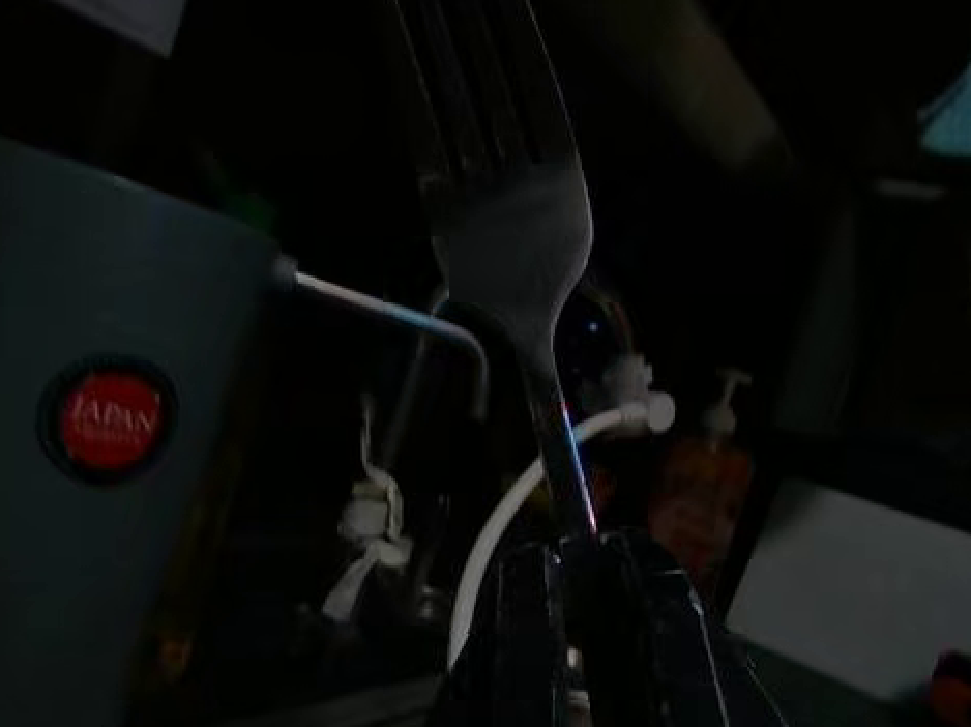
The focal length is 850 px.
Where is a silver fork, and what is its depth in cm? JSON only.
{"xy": [489, 137], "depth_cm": 12.7}
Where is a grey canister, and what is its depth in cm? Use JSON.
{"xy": [81, 307], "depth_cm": 28.0}
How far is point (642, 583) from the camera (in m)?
0.091
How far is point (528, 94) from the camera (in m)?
0.126
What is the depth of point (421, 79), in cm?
12.8
